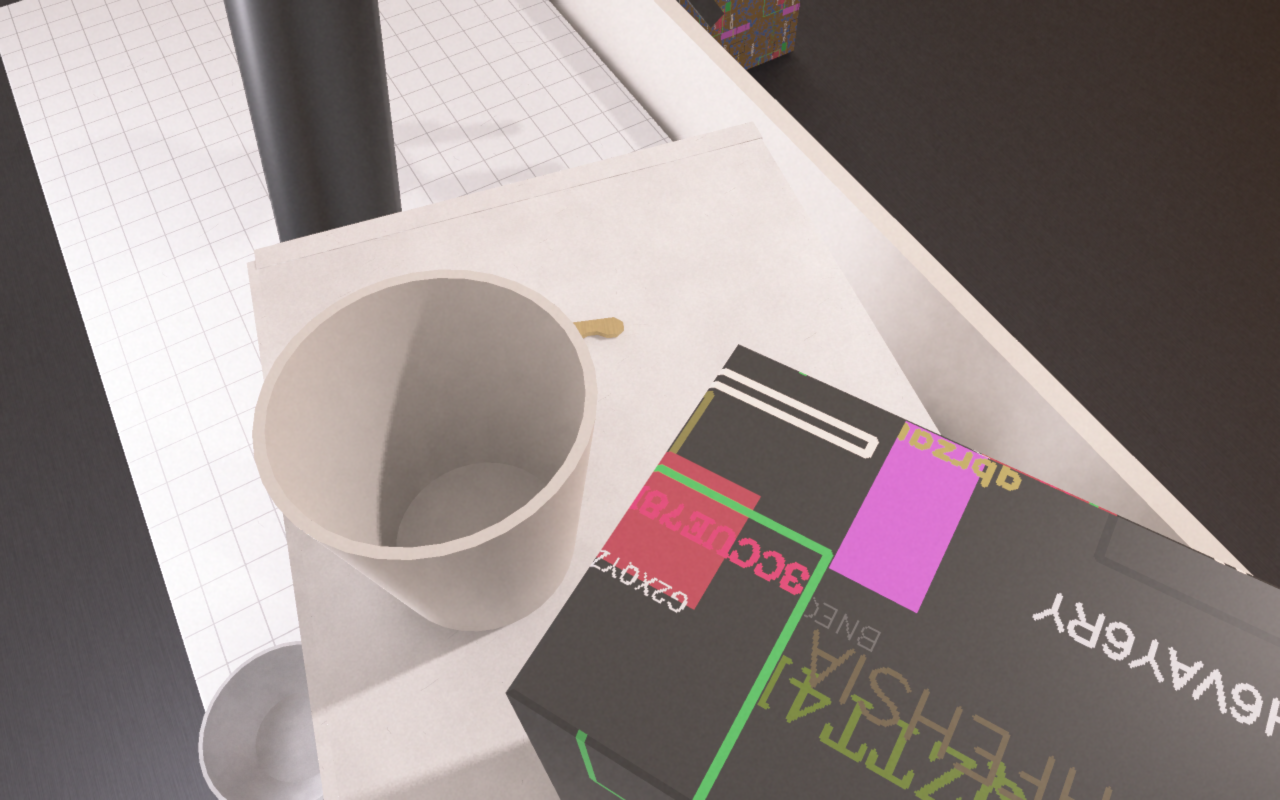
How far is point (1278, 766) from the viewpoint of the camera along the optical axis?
0.10 meters

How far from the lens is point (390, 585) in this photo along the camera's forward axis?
0.24m

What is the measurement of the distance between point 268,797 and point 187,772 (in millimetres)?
824

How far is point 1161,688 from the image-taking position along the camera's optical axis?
0.358 feet

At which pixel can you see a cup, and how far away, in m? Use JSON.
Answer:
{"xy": [436, 441], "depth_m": 0.298}

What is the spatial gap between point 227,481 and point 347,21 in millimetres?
535

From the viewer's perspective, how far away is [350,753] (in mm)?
266

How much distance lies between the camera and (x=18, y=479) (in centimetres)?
166.5

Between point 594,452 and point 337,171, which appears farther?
point 337,171

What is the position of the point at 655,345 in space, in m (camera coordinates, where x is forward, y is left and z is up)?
(0.341, -0.006, 0.020)

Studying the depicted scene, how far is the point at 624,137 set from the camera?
110.4 cm

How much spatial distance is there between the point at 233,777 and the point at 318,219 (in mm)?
440

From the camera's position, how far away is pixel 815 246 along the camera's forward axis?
0.36 meters

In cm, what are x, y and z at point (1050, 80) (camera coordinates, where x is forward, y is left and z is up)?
(216.5, -94.2, 73.3)

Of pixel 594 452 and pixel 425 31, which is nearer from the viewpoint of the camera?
pixel 594 452

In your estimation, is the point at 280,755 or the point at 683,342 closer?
the point at 683,342

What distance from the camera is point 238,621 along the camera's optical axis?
793 millimetres

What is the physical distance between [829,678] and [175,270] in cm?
105.3
